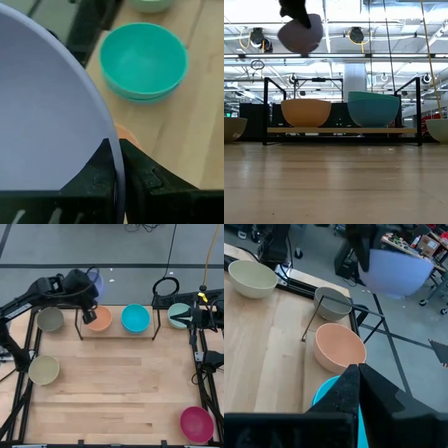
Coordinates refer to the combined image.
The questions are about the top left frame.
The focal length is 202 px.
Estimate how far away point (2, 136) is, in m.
0.142
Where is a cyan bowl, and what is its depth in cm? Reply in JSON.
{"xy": [142, 61], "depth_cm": 40.7}
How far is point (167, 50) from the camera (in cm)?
37.2
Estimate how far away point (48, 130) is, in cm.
13.1
